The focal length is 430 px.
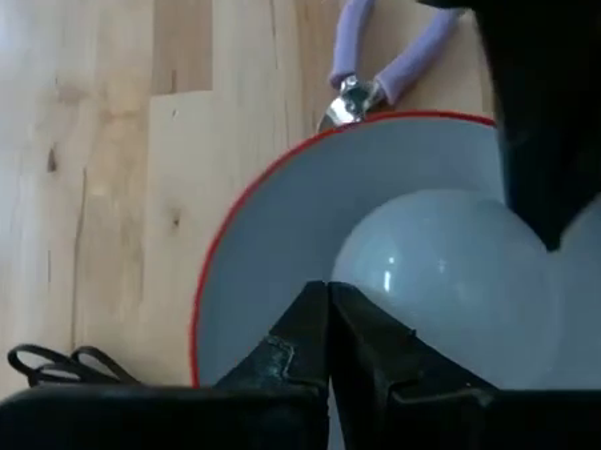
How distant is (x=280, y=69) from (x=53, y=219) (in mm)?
176

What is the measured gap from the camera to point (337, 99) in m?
0.267

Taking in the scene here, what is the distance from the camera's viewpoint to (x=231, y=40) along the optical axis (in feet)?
0.951

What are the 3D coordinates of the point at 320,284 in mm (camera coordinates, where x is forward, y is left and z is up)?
(102, -5, -14)

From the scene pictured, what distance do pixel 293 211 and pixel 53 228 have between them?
0.664 feet

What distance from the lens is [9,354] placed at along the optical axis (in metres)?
0.253

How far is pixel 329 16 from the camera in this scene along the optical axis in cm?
28.5

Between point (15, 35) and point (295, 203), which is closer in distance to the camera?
point (295, 203)

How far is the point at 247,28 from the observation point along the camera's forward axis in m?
0.290

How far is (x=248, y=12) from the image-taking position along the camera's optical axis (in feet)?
0.961

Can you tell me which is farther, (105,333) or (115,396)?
(105,333)

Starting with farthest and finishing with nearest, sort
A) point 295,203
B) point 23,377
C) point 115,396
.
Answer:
point 23,377 > point 295,203 > point 115,396

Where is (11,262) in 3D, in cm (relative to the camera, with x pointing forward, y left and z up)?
(27.2, 18.6, -2.4)

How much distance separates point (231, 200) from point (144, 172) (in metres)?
0.061

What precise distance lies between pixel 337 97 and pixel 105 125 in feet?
0.508

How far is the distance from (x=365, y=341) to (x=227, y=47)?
265 mm

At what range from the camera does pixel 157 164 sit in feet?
0.904

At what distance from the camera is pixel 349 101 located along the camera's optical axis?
0.868ft

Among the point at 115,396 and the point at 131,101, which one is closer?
the point at 115,396

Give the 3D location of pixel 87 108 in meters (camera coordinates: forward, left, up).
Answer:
(0.290, 0.145, 0.079)

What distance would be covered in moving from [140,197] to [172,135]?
46 millimetres

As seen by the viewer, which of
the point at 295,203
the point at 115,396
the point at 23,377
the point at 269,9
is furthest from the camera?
the point at 269,9

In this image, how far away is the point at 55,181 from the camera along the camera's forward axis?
11.05 inches
